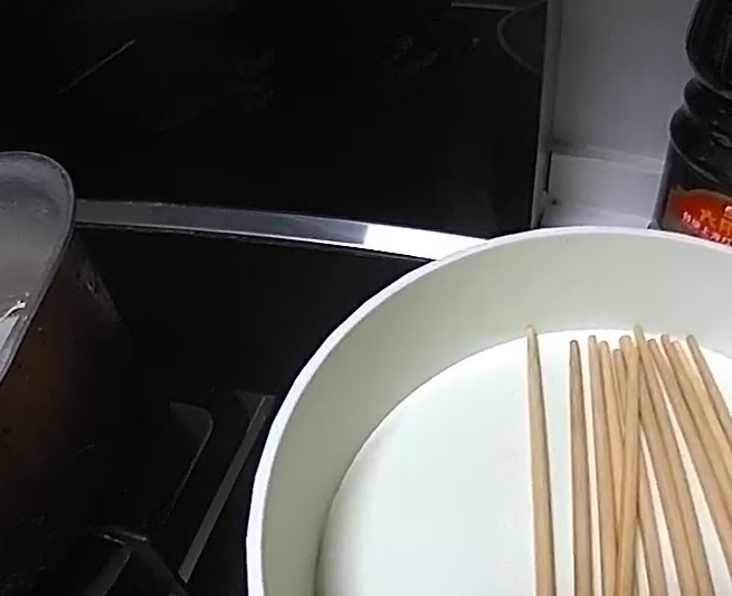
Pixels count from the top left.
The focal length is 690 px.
Estimate the distance between the camera and the spot at (710, 285).
a: 29.9 cm
b: 14.5 cm
c: 61.7 cm
d: 7.0 cm
a
Which of the spot at (85, 548) and the spot at (340, 483) is the camera farther from?
a: the spot at (85, 548)
b: the spot at (340, 483)
b
How far off is the spot at (241, 461) from whoever took this picture?
a: 17.0 cm
b: 31.7 cm
b
Please identify which of the spot at (487, 387) and the spot at (221, 296) is nearest the camera.
a: the spot at (221, 296)
b: the spot at (487, 387)
b
Work out how far the spot at (380, 478) is from the camera's viewpoint.
a: 70.0 cm
b: 17.5 cm
c: 44.1 cm
d: 27.8 cm
d
Taking depth into account, what's the distance between the spot at (221, 296) and the spot at (710, 285)?
a: 27.6 cm
b: 116.7 cm
c: 13.4 cm
d: 56.8 cm
a
